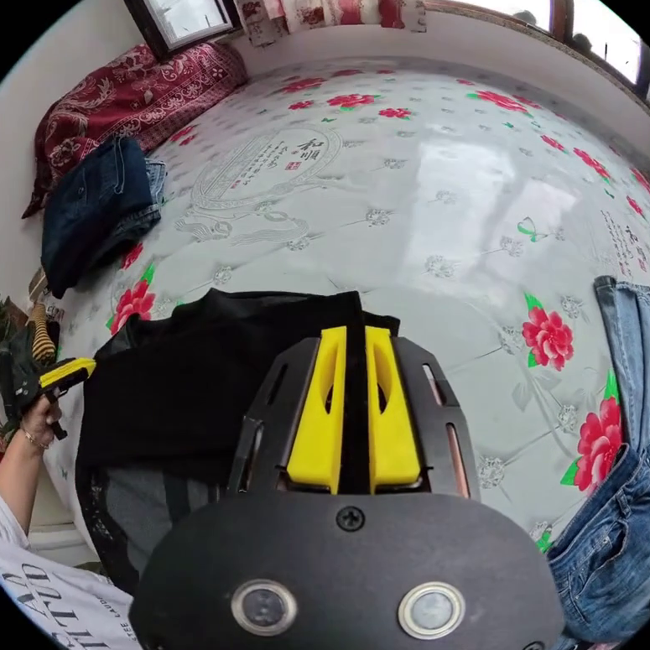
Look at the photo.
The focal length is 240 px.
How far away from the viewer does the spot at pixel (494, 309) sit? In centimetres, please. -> 21.9
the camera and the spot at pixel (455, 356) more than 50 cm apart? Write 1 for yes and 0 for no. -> 0
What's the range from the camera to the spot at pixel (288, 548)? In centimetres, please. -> 3.6
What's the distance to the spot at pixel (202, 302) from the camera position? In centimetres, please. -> 28.7
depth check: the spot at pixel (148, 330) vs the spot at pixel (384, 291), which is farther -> spot at pixel (148, 330)
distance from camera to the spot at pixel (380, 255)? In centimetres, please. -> 27.3
